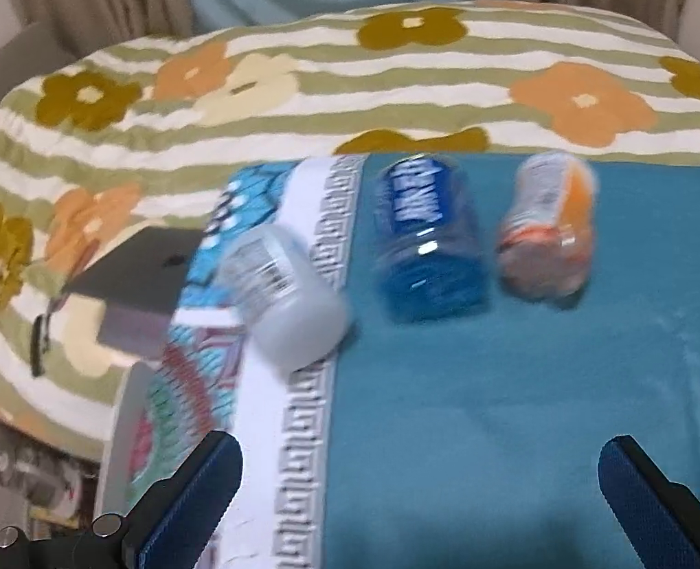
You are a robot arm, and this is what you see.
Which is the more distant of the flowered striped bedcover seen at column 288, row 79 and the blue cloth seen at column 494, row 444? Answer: The flowered striped bedcover is the more distant one.
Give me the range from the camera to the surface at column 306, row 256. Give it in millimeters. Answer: About 245 millimeters from the camera.
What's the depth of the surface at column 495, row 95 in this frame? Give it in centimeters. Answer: I'd say 69 centimeters.
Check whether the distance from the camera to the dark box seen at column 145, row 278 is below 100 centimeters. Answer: Yep
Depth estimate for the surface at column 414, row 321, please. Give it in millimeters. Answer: Looks like 260 millimeters.
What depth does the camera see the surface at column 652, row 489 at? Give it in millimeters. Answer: About 68 millimeters.
